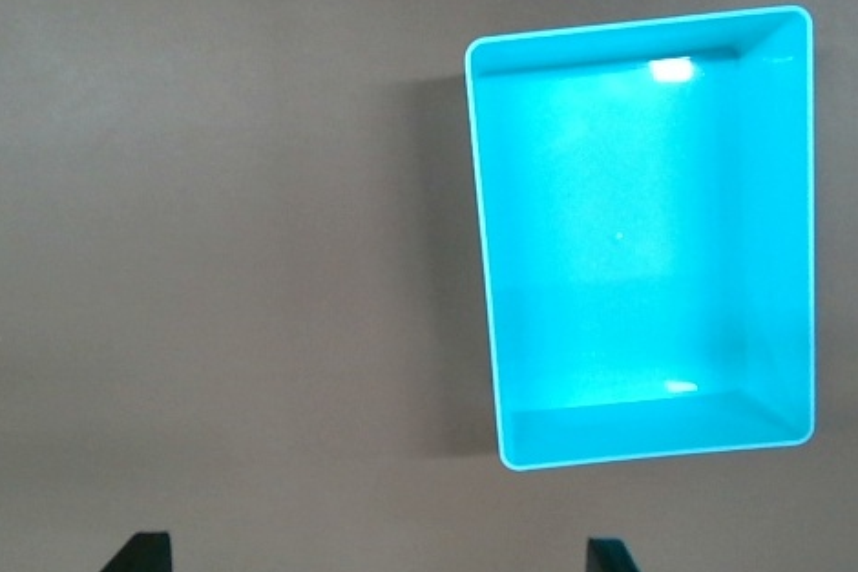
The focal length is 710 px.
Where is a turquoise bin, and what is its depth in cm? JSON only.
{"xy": [643, 147], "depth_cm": 58.7}
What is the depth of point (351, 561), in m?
0.66
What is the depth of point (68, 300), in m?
0.63
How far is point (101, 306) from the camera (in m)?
0.63
